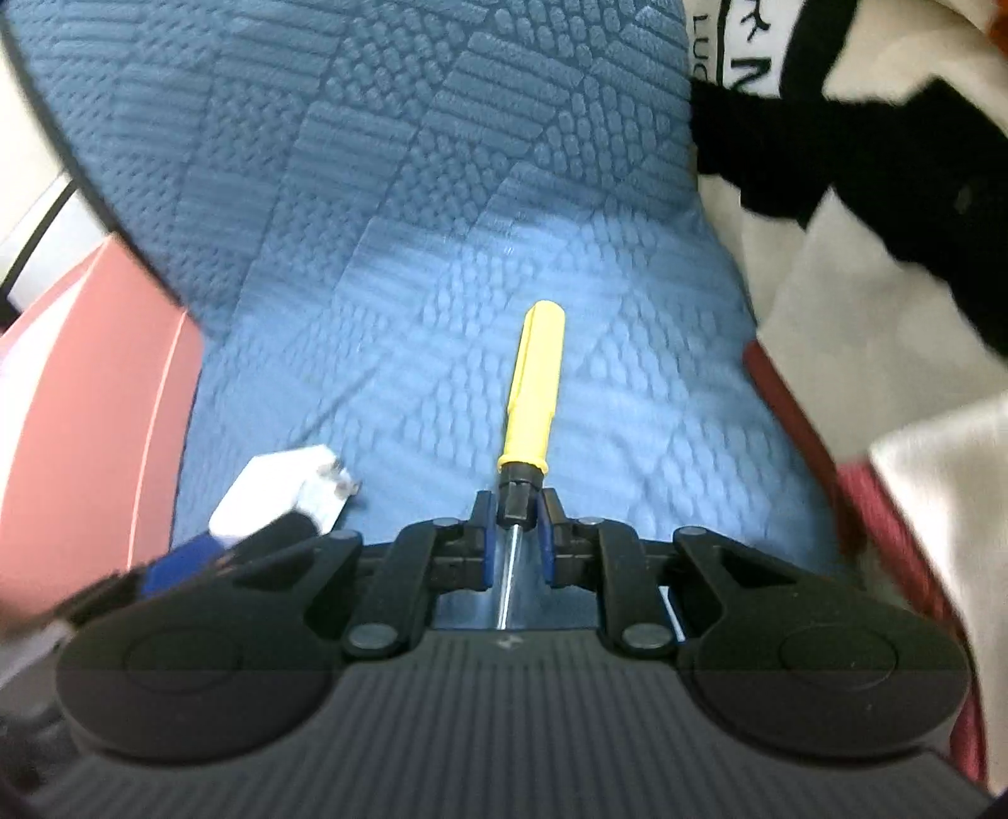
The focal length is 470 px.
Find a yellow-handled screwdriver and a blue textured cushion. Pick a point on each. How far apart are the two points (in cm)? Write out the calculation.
Yellow-handled screwdriver: at (523, 467), depth ~ 15.7 cm
Blue textured cushion: at (358, 189), depth ~ 24.7 cm
Difference across the image ~ 17.2 cm
Depth difference = 24.7 - 15.7 = 9.0 cm
Straight-line distance = sqrt(difference across the image**2 + depth difference**2) = sqrt(17.2**2 + 9.0**2) = 19.4 cm
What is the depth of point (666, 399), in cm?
20.4
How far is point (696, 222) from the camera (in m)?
0.251
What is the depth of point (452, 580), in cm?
9.4
